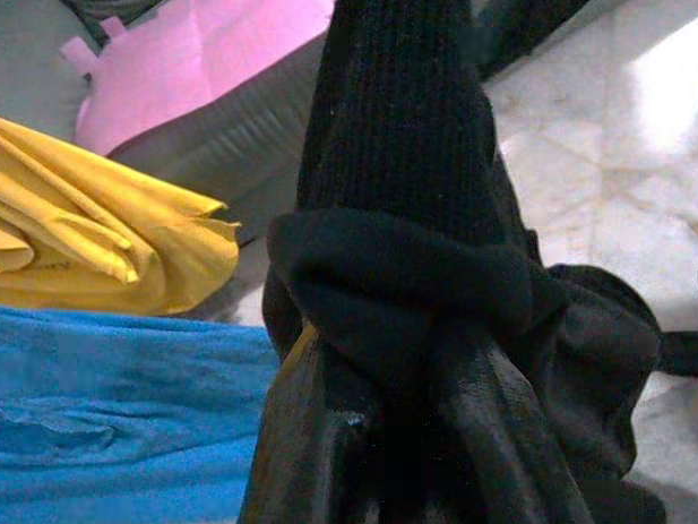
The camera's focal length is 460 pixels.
Q1. Let me check the distance from the spot at pixel (x=65, y=34) to the spot at pixel (x=132, y=260). (in inches) A rough figure will do. Use a full sentence.
A1. The straight-line distance between the spot at pixel (x=65, y=34) and the spot at pixel (x=132, y=260) is 23 in.

Q2. How far off is the knit fabric at pixel (x=401, y=161) from whoever took this picture? (in inches) A rough figure will do. Use a full sentence.
A2. Measured from the camera, the knit fabric at pixel (x=401, y=161) is 3 in away.

Q3. Is the camera closer to the spot at pixel (x=603, y=241) than to the spot at pixel (x=447, y=65)?
A3. No.

Q4. camera to the spot at pixel (x=65, y=34) distance pls
(in inches) A rough figure will do. Use a full sentence.
A4. The scene depth at the spot at pixel (x=65, y=34) is 38 in.

Q5. What's the distance from my viewpoint to the spot at pixel (x=132, y=260)? (in inches) A rough figure will do. Use a full sentence.
A5. The camera sees the spot at pixel (x=132, y=260) at a depth of 29 in.

Q6. From this vantage point, how far off is the spot at pixel (x=5, y=143)? (in inches) A rough figure will do. Use a full sentence.
A6. The z-distance from the camera to the spot at pixel (x=5, y=143) is 22 in.

